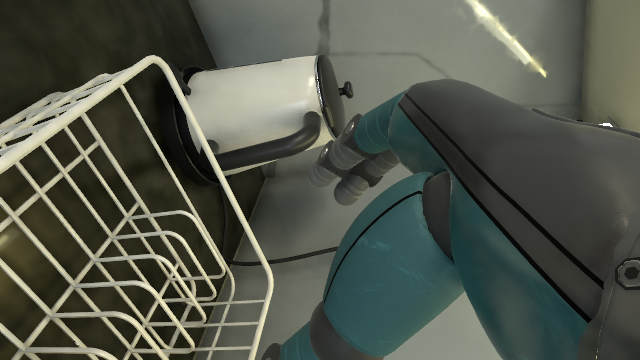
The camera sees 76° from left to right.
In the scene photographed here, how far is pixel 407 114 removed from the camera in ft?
0.397

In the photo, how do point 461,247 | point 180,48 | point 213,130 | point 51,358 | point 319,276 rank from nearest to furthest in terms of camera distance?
point 461,247 < point 51,358 < point 213,130 < point 319,276 < point 180,48

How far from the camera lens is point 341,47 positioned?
26.77 inches

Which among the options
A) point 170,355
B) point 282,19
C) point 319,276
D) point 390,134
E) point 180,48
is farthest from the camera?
point 282,19

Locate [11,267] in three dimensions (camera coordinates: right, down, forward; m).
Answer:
(-0.242, 0.069, 0.321)

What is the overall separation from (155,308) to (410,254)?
0.420 metres

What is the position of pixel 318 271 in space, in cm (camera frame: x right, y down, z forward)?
(-0.2, 13.0, 58.3)

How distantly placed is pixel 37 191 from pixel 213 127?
238 mm

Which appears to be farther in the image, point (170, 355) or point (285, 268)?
point (285, 268)

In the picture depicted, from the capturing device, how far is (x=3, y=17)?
0.351 m

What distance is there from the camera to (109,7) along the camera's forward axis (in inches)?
18.98

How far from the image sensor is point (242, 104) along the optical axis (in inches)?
20.76

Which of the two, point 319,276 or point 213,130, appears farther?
point 319,276

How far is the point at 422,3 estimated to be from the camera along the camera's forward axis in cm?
62.8

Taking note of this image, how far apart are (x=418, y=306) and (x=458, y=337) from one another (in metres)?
0.396

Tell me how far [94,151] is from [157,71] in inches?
6.88

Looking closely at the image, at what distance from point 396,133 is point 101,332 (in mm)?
389

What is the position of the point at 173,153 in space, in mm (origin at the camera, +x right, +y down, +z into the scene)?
(-195, -35, 544)

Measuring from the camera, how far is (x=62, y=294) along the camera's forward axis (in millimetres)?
359

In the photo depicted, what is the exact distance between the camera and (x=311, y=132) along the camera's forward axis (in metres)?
0.478

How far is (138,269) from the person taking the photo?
0.421m

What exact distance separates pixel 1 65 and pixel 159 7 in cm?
28.6

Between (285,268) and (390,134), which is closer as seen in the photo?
(390,134)
